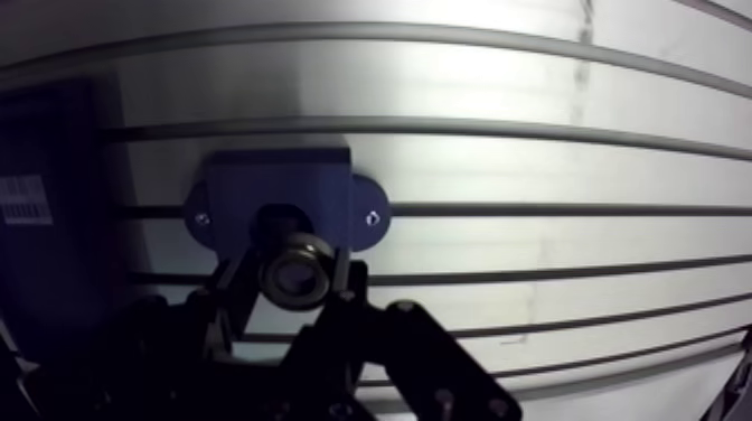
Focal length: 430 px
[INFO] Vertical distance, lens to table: 22.0 cm.
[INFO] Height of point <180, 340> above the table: 14.1 cm.
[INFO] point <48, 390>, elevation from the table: 16.2 cm.
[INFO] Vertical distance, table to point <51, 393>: 16.3 cm.
